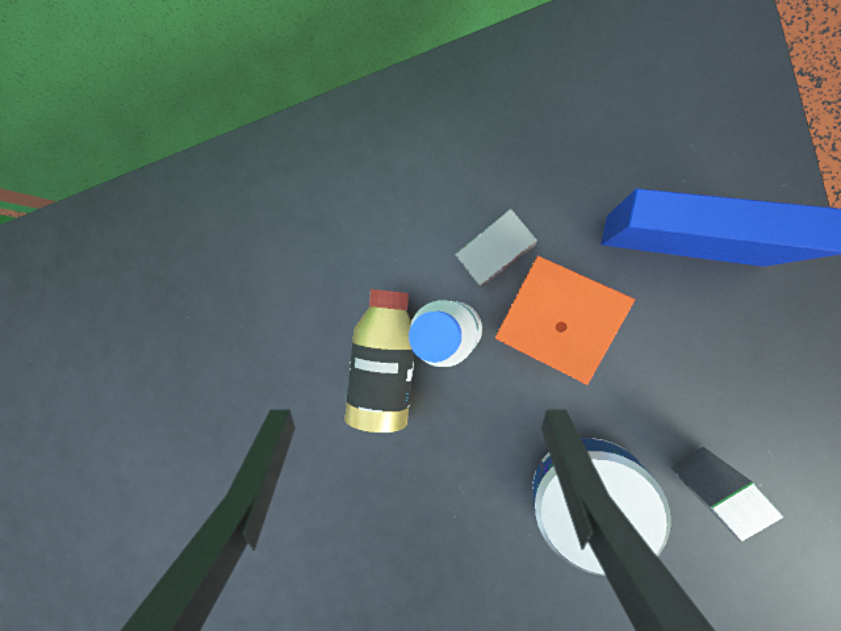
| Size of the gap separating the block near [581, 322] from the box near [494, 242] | 0.4 in |
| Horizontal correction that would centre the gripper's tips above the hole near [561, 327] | 2.6 in |
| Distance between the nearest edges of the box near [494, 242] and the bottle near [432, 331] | 0.7 in |
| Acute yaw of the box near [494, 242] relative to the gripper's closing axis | 38 deg |
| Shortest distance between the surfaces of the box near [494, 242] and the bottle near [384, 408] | 1.8 in |
